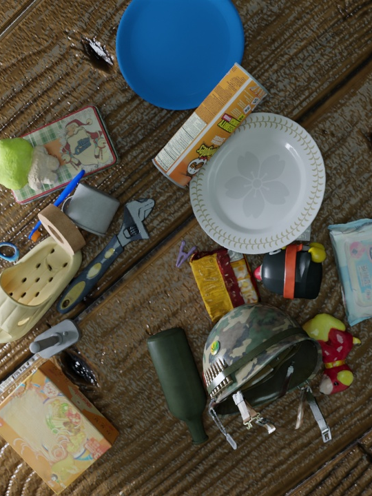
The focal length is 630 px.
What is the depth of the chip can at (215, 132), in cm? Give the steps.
Edges: (252, 76), (165, 177)
Physical size across the view ≈ 22.6 cm
Apparent size = sqrt((252 - 165)^2 + (177 - 76)^2) = 133 px
Depth = focal length * physical size / apparent size = 630 * 22.6 / 133 = 107.1 cm
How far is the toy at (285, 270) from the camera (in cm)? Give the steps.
Edges: (253, 271), (322, 271)
Physical size across the view ≈ 11.7 cm
Apparent size = 322 - 253 = 69 px
Depth = focal length * physical size / apparent size = 630 * 11.7 / 69 = 106.8 cm
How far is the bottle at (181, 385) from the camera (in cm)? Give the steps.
Edges: (162, 330), (201, 443)
Physical size across the view ≈ 21.4 cm
Apparent size = sqrt((201 - 162)^2 + (443 - 330)^2) = 120 px
Depth = focal length * physical size / apparent size = 630 * 21.4 / 120 = 112.3 cm
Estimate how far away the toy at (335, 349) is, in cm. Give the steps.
Edges: (321, 313), (342, 391)
Physical size across the view ≈ 14.0 cm
Apparent size = sqrt((342 - 321)^2 + (391 - 313)^2) = 81 px
Depth = focal length * physical size / apparent size = 630 * 14.0 / 81 = 108.9 cm
